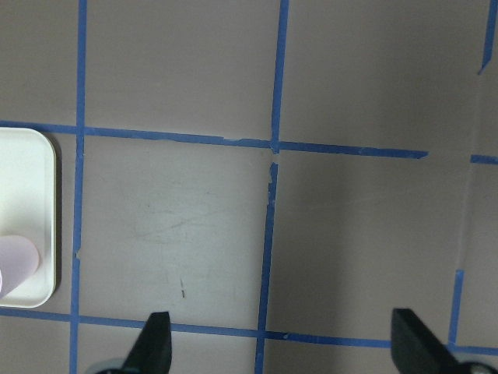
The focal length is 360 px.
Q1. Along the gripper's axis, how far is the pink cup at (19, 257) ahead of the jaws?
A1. 25.1 cm

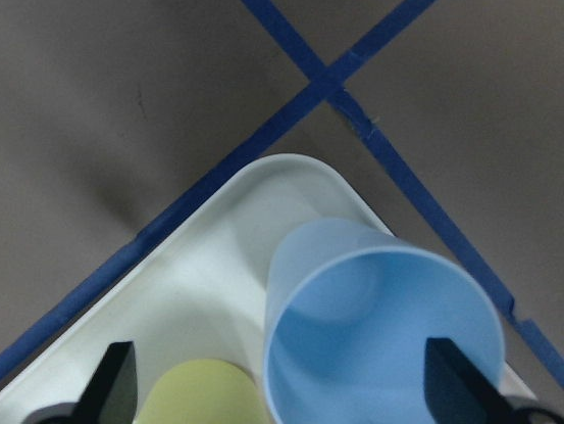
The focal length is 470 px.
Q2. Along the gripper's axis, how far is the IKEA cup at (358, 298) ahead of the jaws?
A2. 6.6 cm

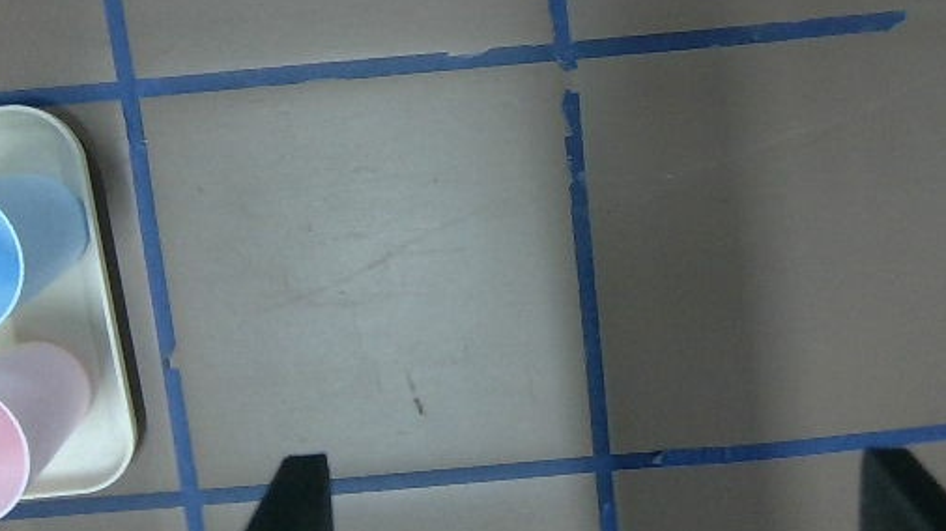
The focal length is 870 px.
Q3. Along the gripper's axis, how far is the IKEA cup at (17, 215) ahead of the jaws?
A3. 25.3 cm

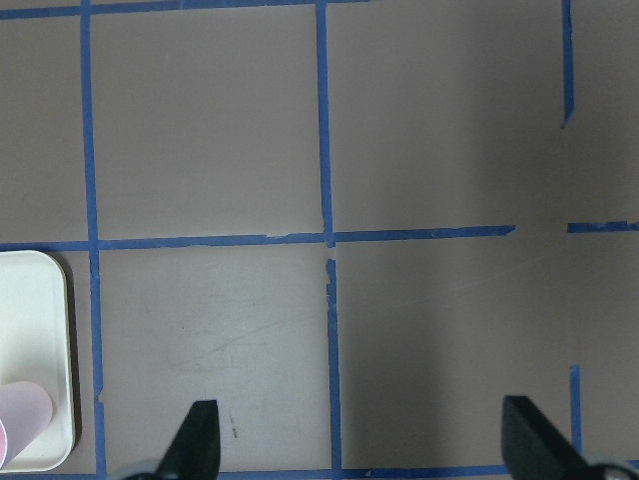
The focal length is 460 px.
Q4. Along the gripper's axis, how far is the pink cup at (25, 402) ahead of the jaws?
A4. 26.0 cm

